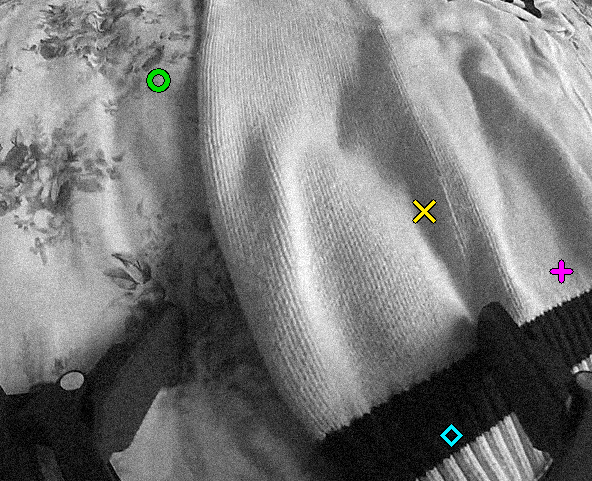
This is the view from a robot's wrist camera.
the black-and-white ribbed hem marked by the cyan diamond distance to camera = 3.4 inches.
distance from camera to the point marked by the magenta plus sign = 4.6 inches.
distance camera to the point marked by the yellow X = 4.8 inches.
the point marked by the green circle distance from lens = 5.6 inches.
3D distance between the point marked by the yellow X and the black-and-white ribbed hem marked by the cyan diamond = 3.1 inches.
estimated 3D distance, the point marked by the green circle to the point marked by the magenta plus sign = 7.7 inches.
